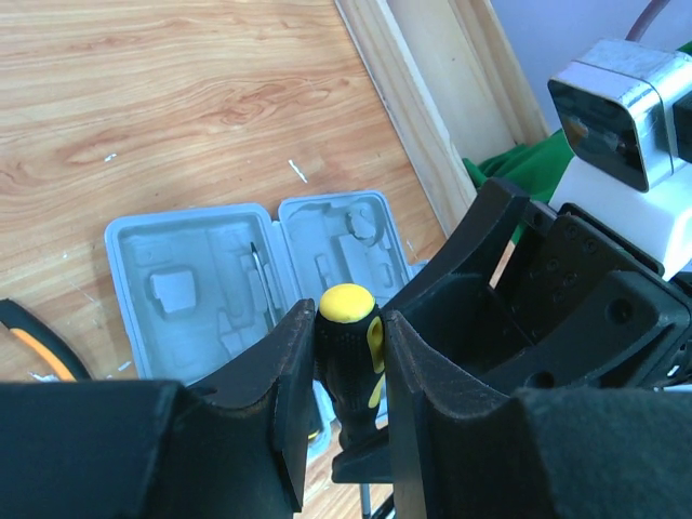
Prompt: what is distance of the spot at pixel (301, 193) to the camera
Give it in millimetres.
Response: Roughly 395mm

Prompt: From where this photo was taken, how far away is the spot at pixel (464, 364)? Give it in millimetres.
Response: Roughly 209mm

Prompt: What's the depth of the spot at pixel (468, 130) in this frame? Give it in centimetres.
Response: Roughly 55.5cm

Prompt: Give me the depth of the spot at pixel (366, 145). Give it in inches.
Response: Roughly 18.0in

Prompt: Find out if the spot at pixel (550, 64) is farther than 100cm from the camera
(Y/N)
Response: N

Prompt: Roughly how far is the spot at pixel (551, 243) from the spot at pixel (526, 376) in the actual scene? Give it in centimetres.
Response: Roughly 5.7cm

